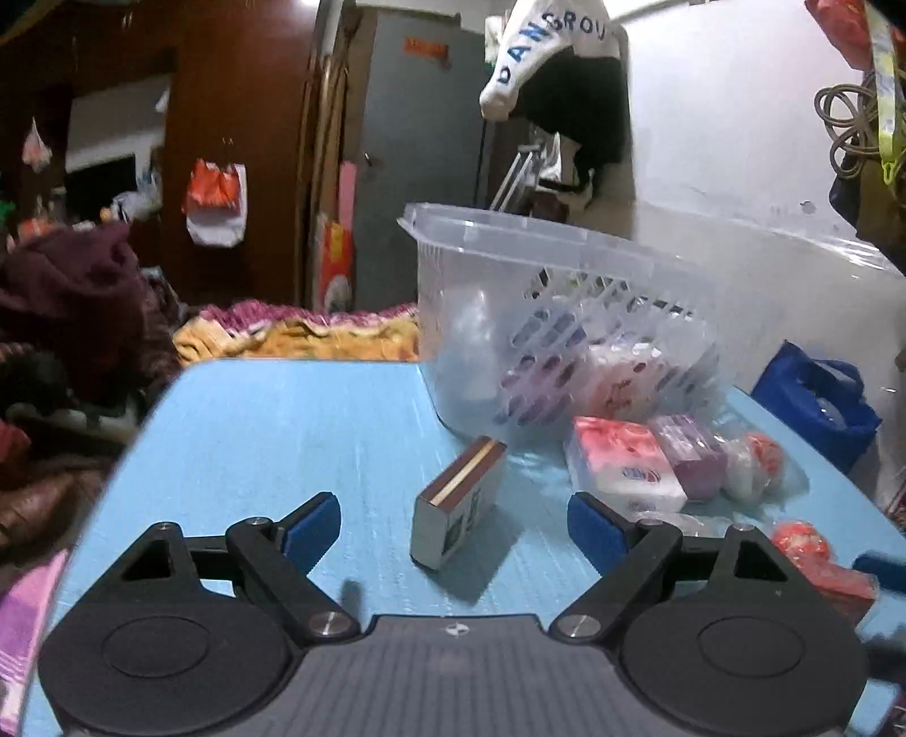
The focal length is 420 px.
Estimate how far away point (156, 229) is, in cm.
178.1
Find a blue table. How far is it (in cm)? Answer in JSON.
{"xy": [283, 443], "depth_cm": 23.4}
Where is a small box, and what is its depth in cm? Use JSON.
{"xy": [462, 502], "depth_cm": 16.4}
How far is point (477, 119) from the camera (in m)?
2.24
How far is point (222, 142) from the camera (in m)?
1.65
